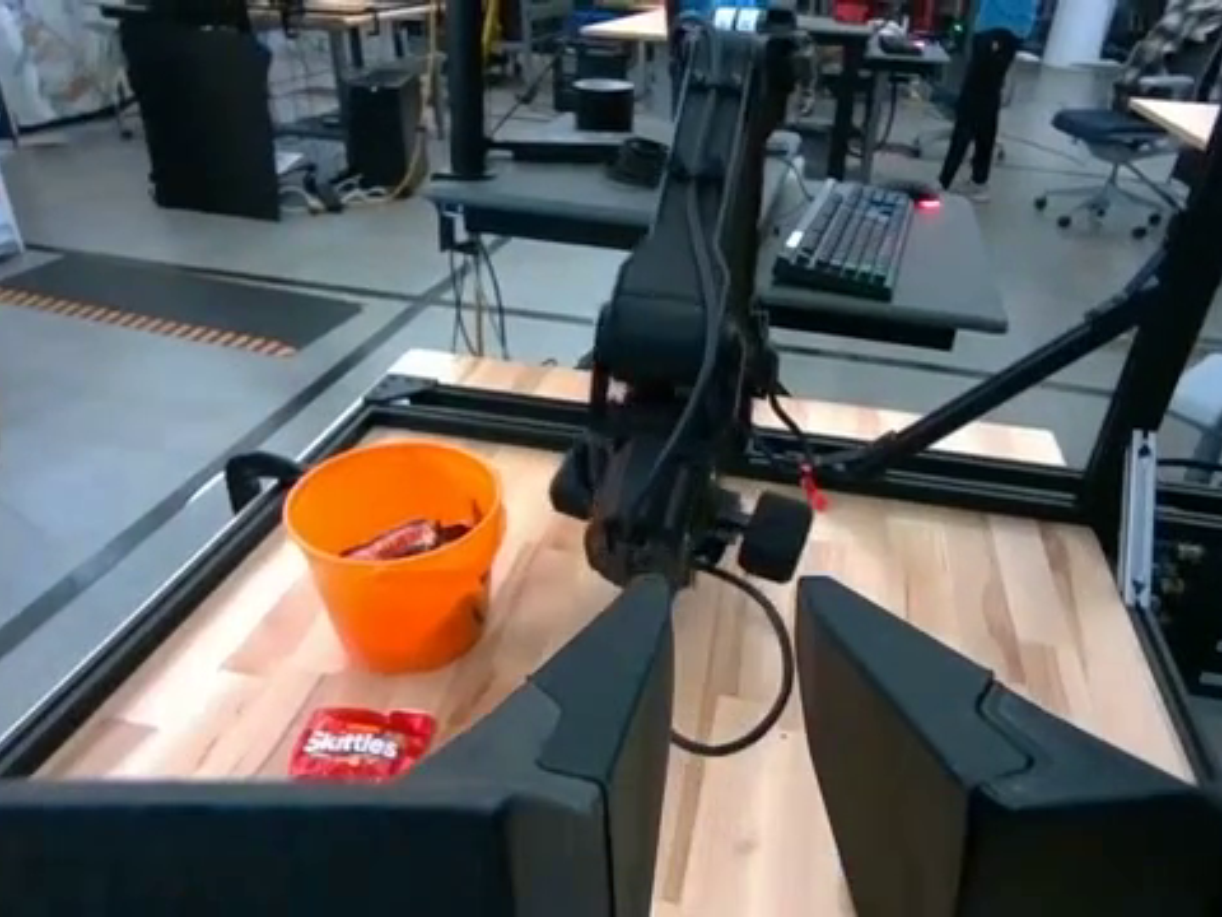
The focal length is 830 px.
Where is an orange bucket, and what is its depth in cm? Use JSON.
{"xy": [408, 602], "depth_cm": 54.2}
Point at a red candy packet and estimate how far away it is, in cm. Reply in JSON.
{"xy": [362, 747], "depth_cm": 51.6}
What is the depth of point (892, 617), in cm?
9.1
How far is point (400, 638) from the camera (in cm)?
56.3
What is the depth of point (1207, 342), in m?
3.230
